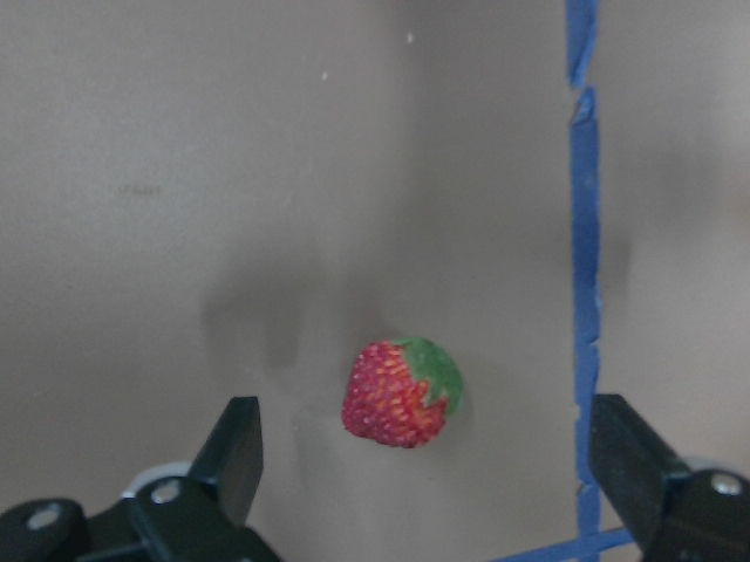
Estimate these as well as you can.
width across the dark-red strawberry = 33 millimetres
